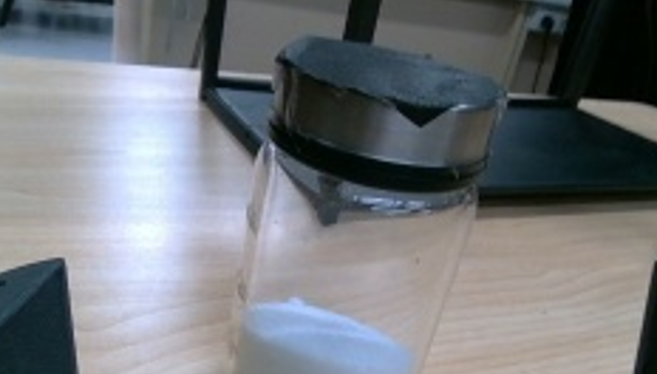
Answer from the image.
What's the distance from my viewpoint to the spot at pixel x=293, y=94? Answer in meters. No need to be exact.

around 0.14 m

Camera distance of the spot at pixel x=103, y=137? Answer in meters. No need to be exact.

around 0.36 m

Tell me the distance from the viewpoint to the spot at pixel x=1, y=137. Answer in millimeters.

around 328 mm

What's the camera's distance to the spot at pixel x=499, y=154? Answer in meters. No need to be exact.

around 0.44 m

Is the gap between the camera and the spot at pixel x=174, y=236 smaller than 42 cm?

yes

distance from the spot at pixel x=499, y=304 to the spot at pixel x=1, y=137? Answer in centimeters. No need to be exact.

around 27 cm

